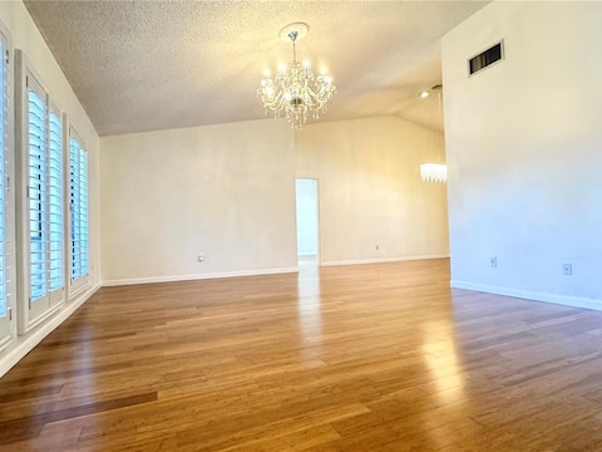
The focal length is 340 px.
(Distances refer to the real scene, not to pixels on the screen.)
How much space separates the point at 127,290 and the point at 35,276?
2393 mm

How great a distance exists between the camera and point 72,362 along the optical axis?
1.98 metres

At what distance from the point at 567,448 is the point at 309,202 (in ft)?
29.4

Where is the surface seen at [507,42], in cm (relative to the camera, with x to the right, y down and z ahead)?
(226, -203, 386)

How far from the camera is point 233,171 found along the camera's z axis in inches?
230

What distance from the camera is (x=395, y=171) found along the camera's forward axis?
8280 millimetres

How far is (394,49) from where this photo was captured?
445 centimetres

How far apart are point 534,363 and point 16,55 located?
3607 millimetres

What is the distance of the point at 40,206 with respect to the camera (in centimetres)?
244

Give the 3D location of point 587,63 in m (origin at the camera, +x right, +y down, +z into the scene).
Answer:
(2.59, -1.48, 3.22)

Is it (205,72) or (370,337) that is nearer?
(370,337)

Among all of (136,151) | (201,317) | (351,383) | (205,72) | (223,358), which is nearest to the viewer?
(351,383)

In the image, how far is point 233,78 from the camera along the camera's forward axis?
408 centimetres

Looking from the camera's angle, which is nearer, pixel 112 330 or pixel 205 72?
pixel 112 330

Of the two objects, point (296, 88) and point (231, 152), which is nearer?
point (296, 88)

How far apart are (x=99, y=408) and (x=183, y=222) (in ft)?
14.0

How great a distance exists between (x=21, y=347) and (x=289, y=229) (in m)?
4.48

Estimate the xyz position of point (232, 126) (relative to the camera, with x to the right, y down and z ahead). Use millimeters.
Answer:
(-1220, -1754, 5864)

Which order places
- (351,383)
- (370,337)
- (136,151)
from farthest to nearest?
(136,151) > (370,337) > (351,383)

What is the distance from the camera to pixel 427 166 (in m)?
7.15

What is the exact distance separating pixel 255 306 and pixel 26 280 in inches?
76.4

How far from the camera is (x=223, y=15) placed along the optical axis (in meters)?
2.81

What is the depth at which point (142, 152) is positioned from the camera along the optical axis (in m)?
5.28
